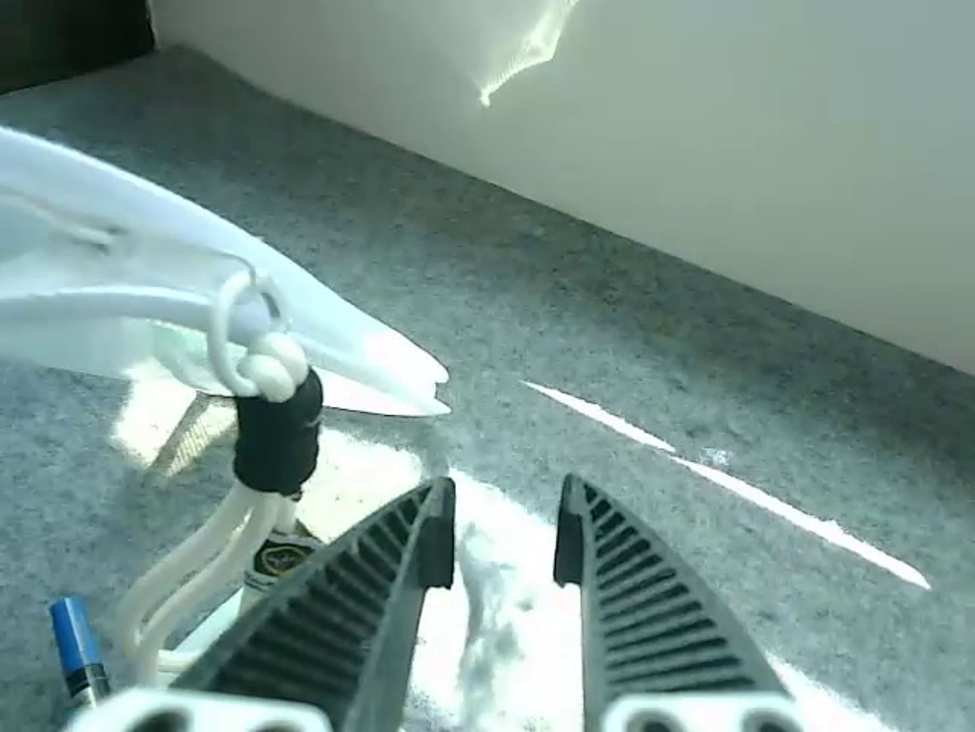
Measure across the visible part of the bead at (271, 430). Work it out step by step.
True size ≈ 1.5 cm
Edges: (239, 430), (319, 432)
Apparent size = sqrt((319 - 239)^2 + (432 - 430)^2) = 80 px
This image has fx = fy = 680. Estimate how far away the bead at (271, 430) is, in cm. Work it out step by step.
Depth = focal length * true size / apparent size = 680 * 1.5 / 80 = 12.8 cm
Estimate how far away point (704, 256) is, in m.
0.441
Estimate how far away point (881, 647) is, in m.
0.259
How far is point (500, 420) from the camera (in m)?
0.329
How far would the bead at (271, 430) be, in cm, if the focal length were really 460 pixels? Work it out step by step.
Depth = focal length * true size / apparent size = 460 * 1.5 / 80 = 8.6 cm
